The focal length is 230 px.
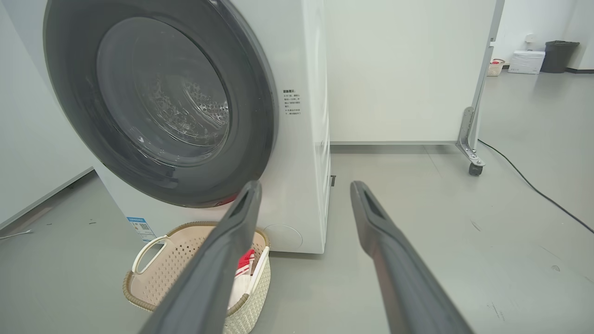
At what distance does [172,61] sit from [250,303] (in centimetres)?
47.8

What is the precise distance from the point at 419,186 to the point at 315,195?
0.550m

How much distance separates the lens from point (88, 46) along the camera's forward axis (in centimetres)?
39.7

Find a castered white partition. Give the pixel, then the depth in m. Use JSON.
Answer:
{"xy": [403, 69], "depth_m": 0.863}

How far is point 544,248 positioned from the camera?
56.6 centimetres

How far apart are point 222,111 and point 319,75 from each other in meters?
0.212

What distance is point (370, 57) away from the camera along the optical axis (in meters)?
0.865

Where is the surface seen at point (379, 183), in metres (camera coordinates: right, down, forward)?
(0.327, -0.008, 0.901)

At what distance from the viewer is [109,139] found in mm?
498

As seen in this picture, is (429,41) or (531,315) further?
(429,41)

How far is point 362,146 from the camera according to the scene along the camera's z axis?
46.97 inches

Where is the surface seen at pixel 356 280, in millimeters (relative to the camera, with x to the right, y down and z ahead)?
(148, 237, 563)

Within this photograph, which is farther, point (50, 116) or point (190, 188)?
point (50, 116)

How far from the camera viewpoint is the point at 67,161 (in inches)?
39.55

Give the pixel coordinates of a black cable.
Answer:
(539, 192)

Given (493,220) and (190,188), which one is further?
(493,220)

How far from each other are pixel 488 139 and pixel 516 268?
82.7 cm

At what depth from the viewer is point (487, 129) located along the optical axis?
1.206 m

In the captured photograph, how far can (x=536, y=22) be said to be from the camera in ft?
7.257
